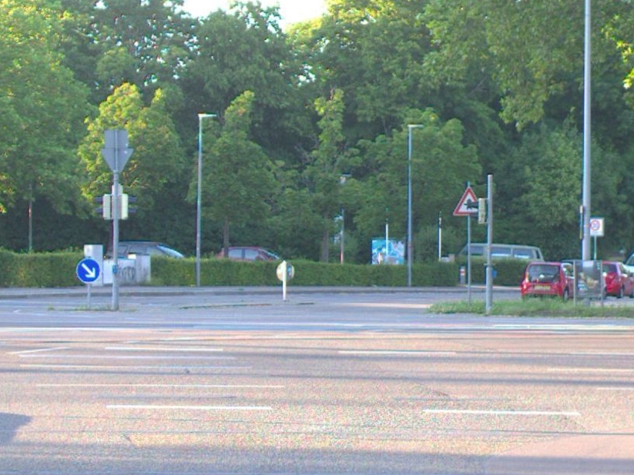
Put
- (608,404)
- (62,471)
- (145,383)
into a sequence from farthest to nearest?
(145,383) → (608,404) → (62,471)

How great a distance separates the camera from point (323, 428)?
23.1 metres

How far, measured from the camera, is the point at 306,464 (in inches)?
770

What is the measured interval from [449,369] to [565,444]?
29.9 feet

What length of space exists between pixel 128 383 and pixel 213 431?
5.78m

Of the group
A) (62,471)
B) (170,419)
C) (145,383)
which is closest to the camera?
(62,471)

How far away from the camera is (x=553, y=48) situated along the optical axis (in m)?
70.8

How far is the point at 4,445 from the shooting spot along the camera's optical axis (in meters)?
20.5

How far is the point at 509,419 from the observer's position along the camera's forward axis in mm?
24752

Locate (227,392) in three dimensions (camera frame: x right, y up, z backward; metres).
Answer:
(-0.92, -1.59, -27.27)

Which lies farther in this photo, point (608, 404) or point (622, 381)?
point (622, 381)

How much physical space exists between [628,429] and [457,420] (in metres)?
1.58

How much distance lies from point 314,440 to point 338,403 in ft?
12.8

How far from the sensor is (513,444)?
2187cm

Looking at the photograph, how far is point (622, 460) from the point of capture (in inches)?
812

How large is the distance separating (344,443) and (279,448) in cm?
66

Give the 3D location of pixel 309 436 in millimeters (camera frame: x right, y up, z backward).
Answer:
(-66, -1663, -22206)

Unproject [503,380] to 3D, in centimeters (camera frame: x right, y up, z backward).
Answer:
(208, -158, -2932)

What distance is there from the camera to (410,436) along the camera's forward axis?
73.8 ft

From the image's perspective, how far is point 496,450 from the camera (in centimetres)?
2105

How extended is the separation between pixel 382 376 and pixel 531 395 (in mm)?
2685

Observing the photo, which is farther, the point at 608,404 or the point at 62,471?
the point at 608,404
